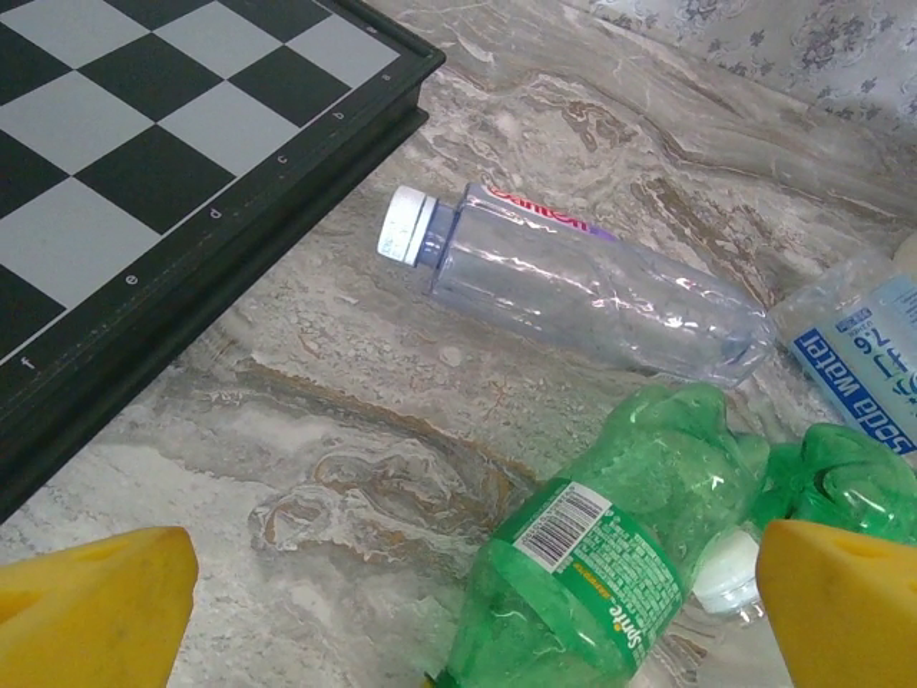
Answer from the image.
My fingers vs the black-and-white checkered board at (129, 145): how far apart, left to right in metres? Digits only. Count right as positive.
-0.132
Along the approach vector, what's the offset from the TCP to the green Sprite bottle at (616, 559) in metres? Digits only.
0.058
which way to nudge the arm for the green Sprite bottle at (616, 559), left or right
right
How much does the wrist need to advance for the fingertips to be even with the black-and-white checkered board at (129, 145) in metres? Digits only.
0.155
My camera shows the black-and-white checkered board at (129, 145); should I move up or down in this frame to point straight at it?
up
